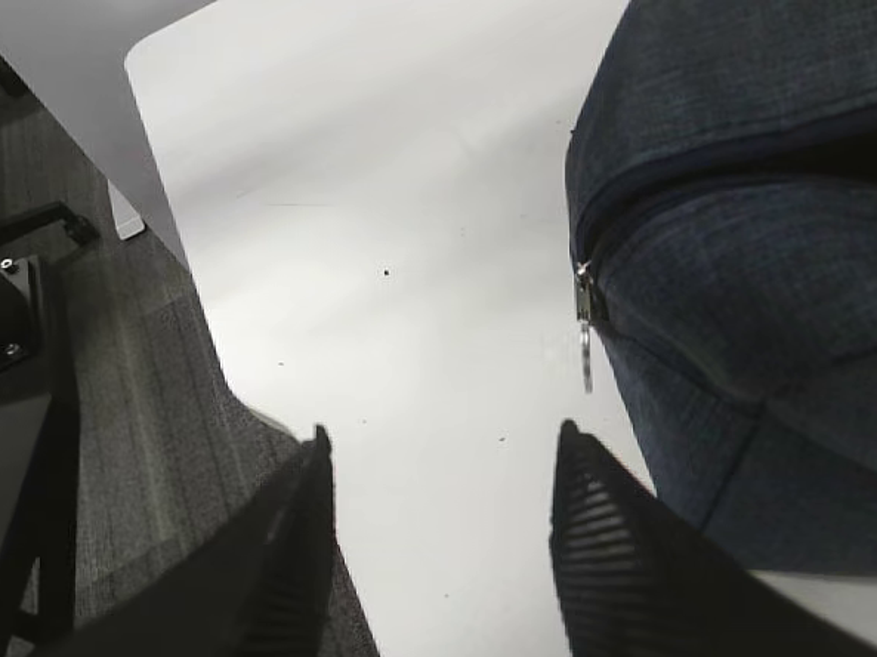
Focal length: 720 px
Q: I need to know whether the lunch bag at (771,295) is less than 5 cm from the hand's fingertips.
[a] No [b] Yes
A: a
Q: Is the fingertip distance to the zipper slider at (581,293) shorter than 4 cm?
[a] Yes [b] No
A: b
